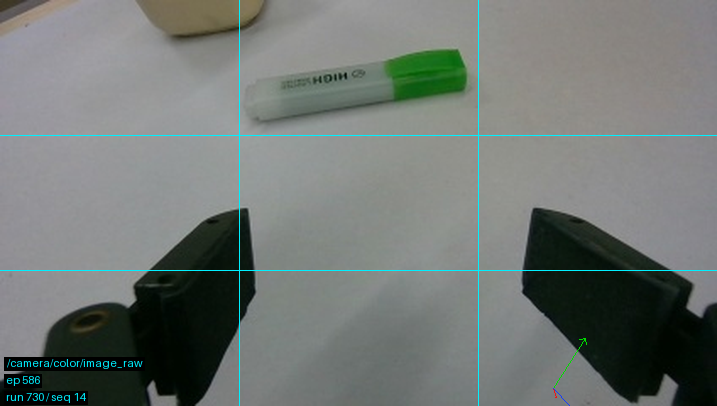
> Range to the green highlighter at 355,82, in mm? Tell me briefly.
Around 207 mm.
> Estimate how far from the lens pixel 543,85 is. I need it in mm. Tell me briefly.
Its depth is about 212 mm.
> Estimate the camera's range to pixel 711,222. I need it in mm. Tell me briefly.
154 mm from the camera.
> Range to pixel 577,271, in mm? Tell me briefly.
Pixel 577,271 sits about 78 mm away.
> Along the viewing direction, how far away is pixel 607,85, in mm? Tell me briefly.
It's roughly 205 mm from the lens.
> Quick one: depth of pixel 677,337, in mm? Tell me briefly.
Roughly 63 mm.
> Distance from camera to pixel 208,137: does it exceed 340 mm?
nope
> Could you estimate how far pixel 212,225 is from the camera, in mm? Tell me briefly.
That's 89 mm.
